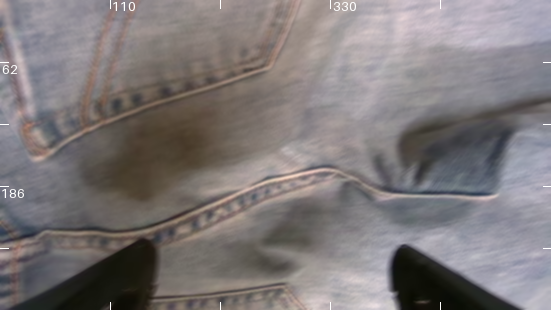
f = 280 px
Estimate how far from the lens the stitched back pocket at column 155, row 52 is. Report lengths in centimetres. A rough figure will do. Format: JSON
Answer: {"estimate_cm": 14}
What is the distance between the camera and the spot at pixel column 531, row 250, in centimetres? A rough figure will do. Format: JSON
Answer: {"estimate_cm": 19}
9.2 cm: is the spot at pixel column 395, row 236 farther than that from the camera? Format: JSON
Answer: {"estimate": true}
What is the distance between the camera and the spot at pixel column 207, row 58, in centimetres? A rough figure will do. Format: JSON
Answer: {"estimate_cm": 14}
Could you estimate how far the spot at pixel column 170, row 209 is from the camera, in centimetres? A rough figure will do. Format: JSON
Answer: {"estimate_cm": 15}
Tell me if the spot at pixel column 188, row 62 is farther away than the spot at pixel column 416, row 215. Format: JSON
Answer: {"estimate": false}
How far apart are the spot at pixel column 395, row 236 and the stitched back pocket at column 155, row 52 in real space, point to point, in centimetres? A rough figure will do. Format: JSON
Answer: {"estimate_cm": 17}
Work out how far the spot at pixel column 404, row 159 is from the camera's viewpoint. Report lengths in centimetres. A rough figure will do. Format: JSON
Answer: {"estimate_cm": 16}
